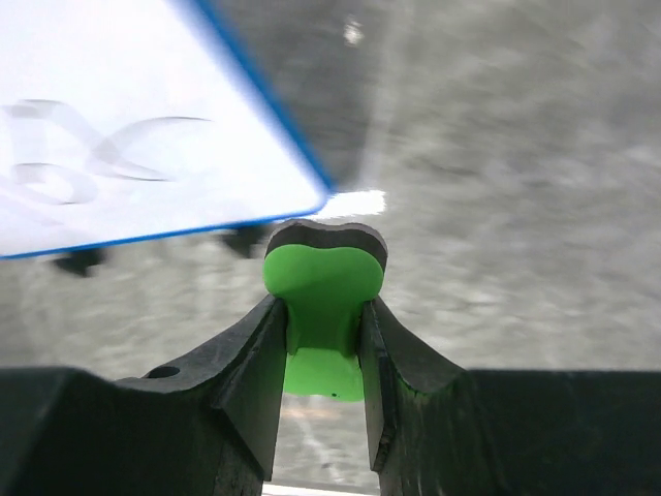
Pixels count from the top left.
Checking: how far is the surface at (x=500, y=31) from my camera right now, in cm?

Its depth is about 20.0 cm.

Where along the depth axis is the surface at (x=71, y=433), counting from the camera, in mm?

That's 32 mm.

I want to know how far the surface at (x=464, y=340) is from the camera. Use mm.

285 mm.

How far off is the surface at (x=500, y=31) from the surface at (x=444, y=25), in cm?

Around 2.8 cm.

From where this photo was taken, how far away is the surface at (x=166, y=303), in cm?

The surface at (x=166, y=303) sits about 33.6 cm away.

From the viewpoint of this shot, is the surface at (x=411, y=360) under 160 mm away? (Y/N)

Y.

